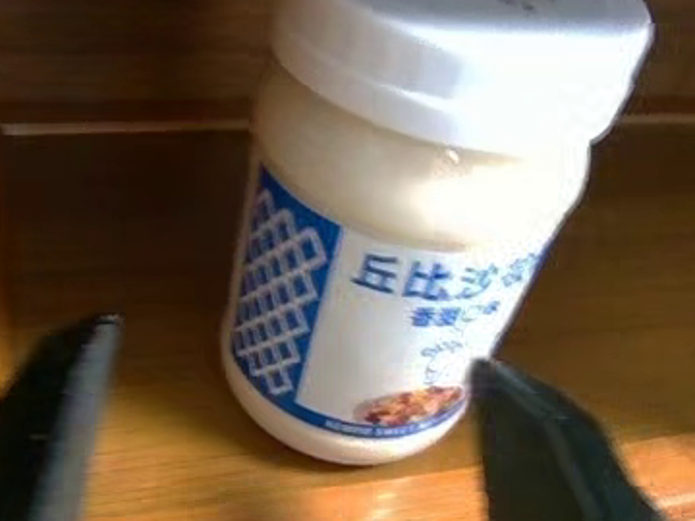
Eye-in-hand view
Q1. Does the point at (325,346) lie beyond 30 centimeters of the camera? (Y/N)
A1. N

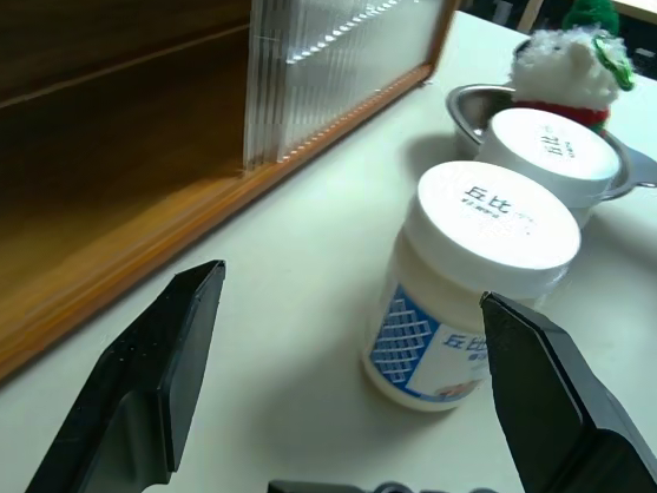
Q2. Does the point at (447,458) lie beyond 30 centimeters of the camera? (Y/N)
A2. N

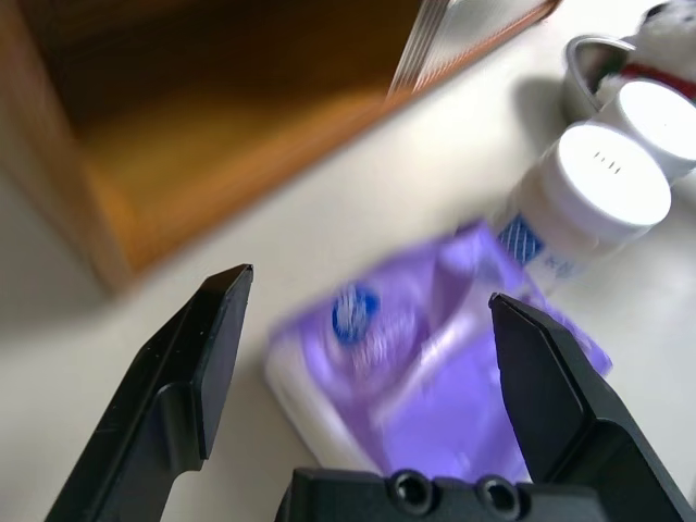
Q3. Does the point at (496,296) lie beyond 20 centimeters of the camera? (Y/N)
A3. N

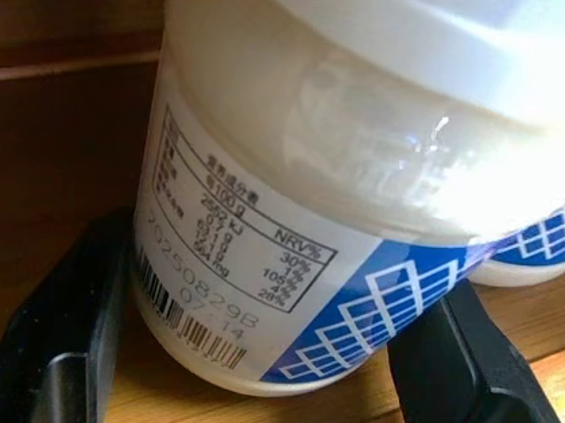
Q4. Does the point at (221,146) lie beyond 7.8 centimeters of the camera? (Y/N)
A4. N

